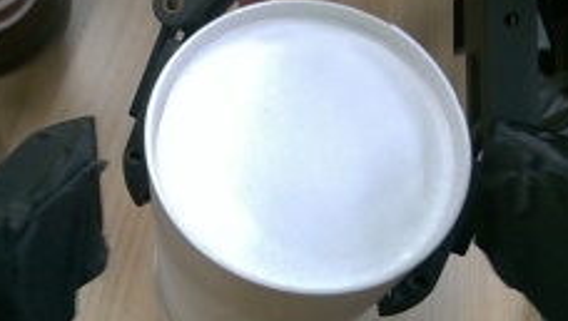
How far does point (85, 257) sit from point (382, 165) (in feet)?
0.16

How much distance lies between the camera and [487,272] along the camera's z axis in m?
0.25

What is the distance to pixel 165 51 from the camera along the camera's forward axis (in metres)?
0.13

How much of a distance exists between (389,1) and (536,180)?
22.4cm

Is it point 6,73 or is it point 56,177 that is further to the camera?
point 6,73

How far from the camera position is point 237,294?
82mm

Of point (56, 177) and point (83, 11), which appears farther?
point (83, 11)

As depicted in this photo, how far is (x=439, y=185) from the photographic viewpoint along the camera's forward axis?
0.282ft

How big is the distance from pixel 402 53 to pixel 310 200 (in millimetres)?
31

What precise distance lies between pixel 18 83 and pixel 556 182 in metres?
0.21

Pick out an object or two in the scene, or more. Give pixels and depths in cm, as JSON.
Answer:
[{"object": "cup", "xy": [305, 170], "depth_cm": 8.4}]

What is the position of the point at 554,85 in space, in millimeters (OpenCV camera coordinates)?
(57, -16, 120)

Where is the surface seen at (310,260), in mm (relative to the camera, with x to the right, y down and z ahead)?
(4, 14, 79)

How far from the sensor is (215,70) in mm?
88

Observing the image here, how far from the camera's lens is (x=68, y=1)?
0.773 feet

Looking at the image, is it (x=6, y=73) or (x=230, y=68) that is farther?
(x=6, y=73)

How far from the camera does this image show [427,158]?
0.287ft

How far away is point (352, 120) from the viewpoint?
0.09 meters
